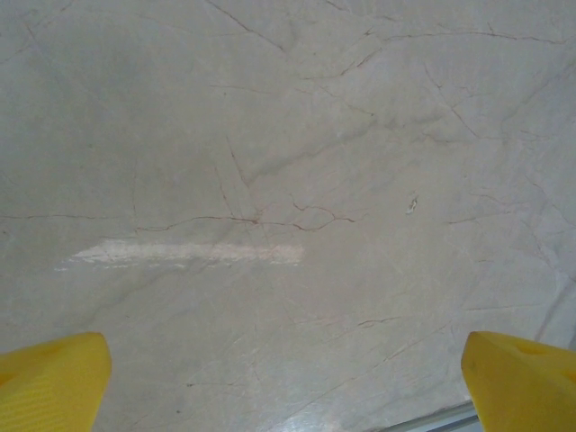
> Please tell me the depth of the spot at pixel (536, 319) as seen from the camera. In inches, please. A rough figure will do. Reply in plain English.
Around 12 inches.
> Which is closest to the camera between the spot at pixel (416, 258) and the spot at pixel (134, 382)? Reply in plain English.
The spot at pixel (134, 382) is nearer.
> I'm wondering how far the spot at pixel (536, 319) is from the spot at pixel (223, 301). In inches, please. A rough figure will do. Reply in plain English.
About 11 inches, straight-line.
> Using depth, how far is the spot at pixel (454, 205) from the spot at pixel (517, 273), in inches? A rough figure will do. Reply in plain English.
My estimate is 4 inches.
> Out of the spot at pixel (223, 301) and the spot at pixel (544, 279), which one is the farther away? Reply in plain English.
My answer is the spot at pixel (544, 279).
